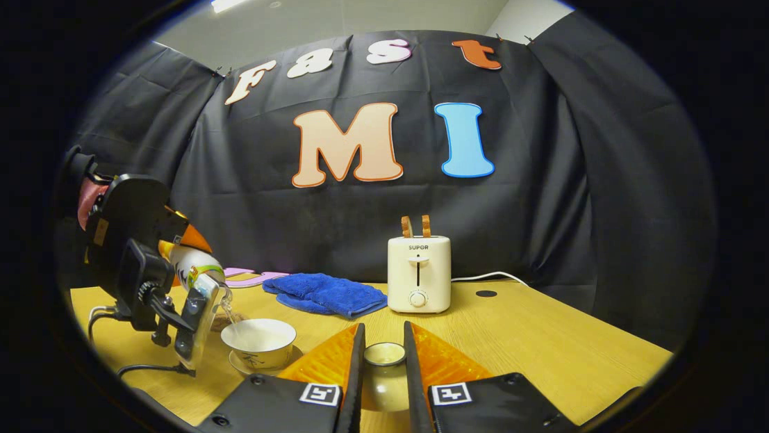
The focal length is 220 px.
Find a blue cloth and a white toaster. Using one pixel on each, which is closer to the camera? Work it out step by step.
Blue cloth: at (317, 294), depth ≈ 47.0 cm
White toaster: at (419, 256), depth ≈ 40.7 cm
Comparison: 40.7 < 47.0
Answer: white toaster
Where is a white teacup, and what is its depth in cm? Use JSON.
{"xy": [258, 339], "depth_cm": 20.0}
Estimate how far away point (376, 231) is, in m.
0.726
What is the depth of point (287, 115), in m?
0.739
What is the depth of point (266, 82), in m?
0.777
